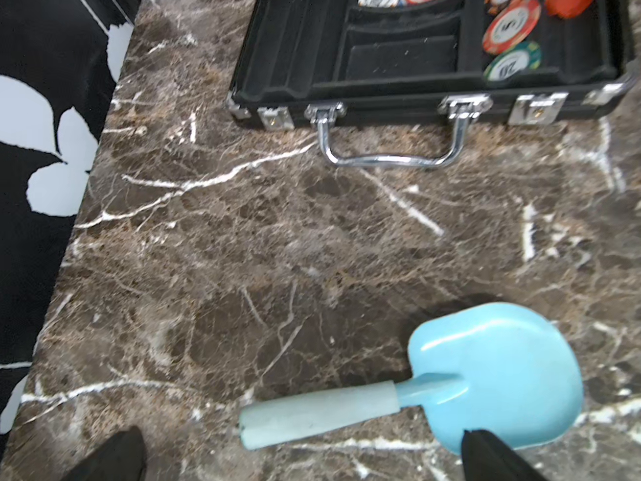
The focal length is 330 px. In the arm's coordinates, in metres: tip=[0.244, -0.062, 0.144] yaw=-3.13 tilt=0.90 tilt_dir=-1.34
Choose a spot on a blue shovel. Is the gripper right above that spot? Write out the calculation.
Blue shovel: at (496, 379)
Where the gripper would land: (351, 423)
Error right in the picture ≈ 0.085 m
Error up in the picture ≈ 0.023 m
Picture right, in the arm's axes = (cos(yaw), sin(yaw)) = (cos(-3.13), sin(-3.13)) = (-1.000, -0.012)
Picture up, in the arm's axes = (-sin(yaw), cos(yaw)) = (0.012, -1.000)
Move = error right * picture right + error up * picture up = 0.085 * (-1.000, -0.012) + 0.023 * (0.012, -1.000) = (-0.085, -0.024) m
New position = tip + move = (0.244, -0.062) + (-0.085, -0.024) = (0.159, -0.086) m
Distance to move = sqrt((-0.085)^2 + (-0.024)^2) = 0.088 m
Lined up (within 0.02 m)? 0.088 >= 0.02, so no
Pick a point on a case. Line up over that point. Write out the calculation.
Case: at (343, 63)
Where the gripper would land: (351, 423)
Error right in the picture ≈ 0.010 m (as if seen from straight overhead; perspective puts the point's pixel left of the landing spot)
Error up in the picture ≈ 0.275 m
Picture right, in the arm's axes = (cos(yaw), sin(yaw)) = (cos(-3.13), sin(-3.13)) = (-1.000, -0.012)
Picture up, in the arm's axes = (-sin(yaw), cos(yaw)) = (0.012, -1.000)
Move = error right * picture right + error up * picture up = 0.010 * (-1.000, -0.012) + 0.275 * (0.012, -1.000) = (-0.007, -0.275) m
New position = tip + move = (0.244, -0.062) + (-0.007, -0.275) = (0.237, -0.337) m
Distance to move = sqrt((-0.007)^2 + (-0.275)^2) = 0.275 m
Lined up before the move (within 0.02 m)? 0.275 >= 0.02, so no
